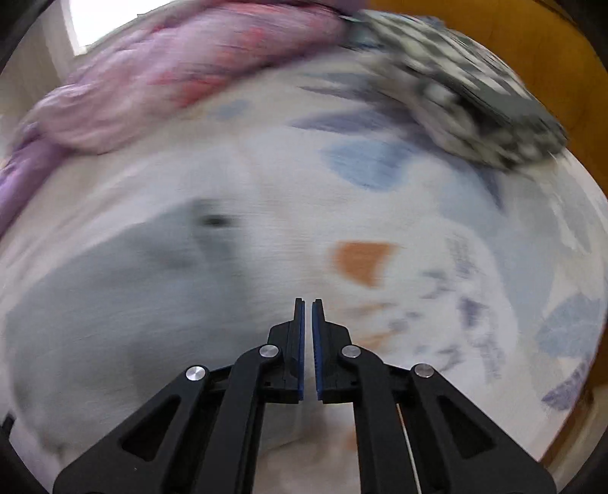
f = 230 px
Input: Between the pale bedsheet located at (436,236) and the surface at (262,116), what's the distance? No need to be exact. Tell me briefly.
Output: Best guess: 0.28 m.
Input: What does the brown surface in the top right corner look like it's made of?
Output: Wood
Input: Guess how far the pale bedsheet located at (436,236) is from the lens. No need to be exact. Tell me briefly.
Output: Around 0.19 m.
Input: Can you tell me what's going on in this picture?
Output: A black two-fingered gripper is held over a bed with a patterned sheet, with a grey cloth lying on it and other folded or bunched fabrics around the edges.
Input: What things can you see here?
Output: Bed, patterned sheet, grey cloth, pink bedding, checkered fabric, gripper
